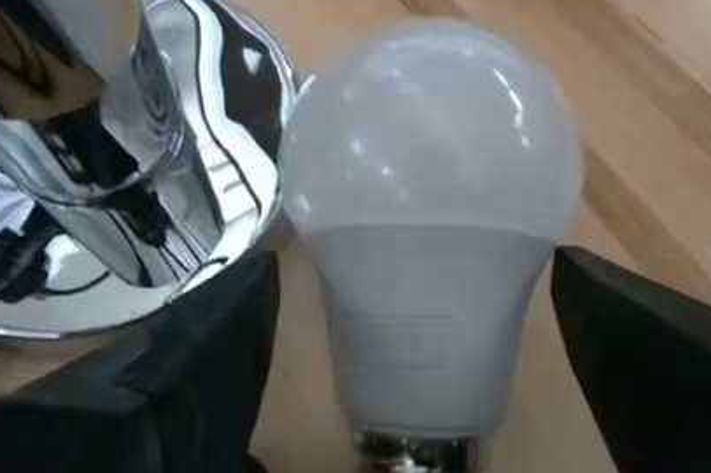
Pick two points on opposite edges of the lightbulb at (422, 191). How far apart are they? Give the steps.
Actual span ≈ 7.5 cm
Edge pixels: (344, 414), (480, 29)
Span in the image = √((480 - 344)² + (414 - 29)²) = 408 px
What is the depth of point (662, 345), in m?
0.07
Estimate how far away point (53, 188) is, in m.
0.11
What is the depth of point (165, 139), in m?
0.12
